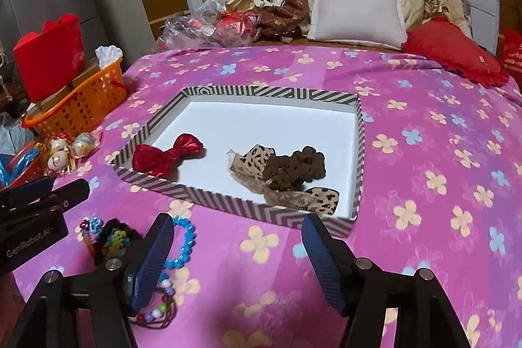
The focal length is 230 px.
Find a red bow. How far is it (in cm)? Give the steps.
Position in the image: (149, 160)
Edge pixels: (132, 165), (203, 147)
Apparent size = √((203 - 132)² + (165 - 147)²) = 73 px
True size ≈ 10.5 cm
Distance = focal length · true size / apparent size = 230 · 10.5 / 73 = 33.1 cm
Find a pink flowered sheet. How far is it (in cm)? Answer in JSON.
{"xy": [428, 192], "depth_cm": 20.3}
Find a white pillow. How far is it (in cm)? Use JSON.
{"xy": [351, 11], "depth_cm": 66.7}
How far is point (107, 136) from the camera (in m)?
0.439
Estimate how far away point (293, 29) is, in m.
0.782
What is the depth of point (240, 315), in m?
0.167
